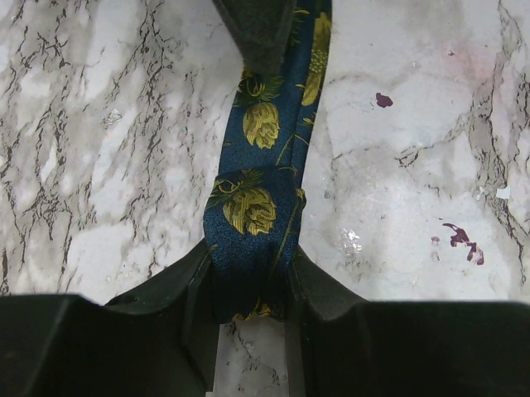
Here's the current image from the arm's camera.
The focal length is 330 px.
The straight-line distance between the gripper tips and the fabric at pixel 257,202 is 36 millimeters.
